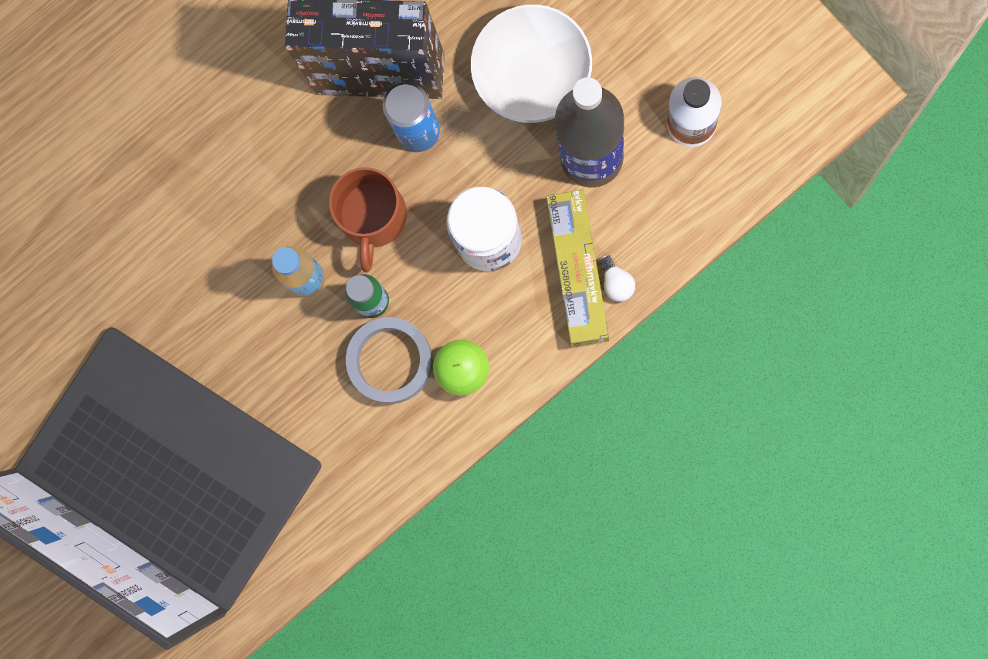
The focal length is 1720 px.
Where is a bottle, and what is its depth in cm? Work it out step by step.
Pixel: (693, 111)
Opposite edges: (668, 108), (718, 115)
Span in pixels = sqrt((718 - 668)^2 + (115 - 108)^2) = 50 px
Physical span: about 5.7 cm
Distance from the camera = focal length * physical span / span in pixels = 1720 * 5.7 / 50 = 196.1 cm
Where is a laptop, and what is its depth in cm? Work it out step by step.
Pixel: (151, 492)
Opposite edges: (44, 423), (258, 565)
Span in pixels = sqrt((258 - 44)^2 + (565 - 423)^2) = 257 px
Physical span: about 31.2 cm
Distance from the camera = focal length * physical span / span in pixels = 1720 * 31.2 / 257 = 208.8 cm
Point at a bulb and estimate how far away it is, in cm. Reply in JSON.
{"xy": [617, 280], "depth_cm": 202.2}
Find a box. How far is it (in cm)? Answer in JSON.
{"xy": [364, 45], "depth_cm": 190.1}
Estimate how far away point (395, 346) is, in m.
2.068
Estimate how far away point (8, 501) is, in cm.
195.7
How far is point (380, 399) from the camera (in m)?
2.037
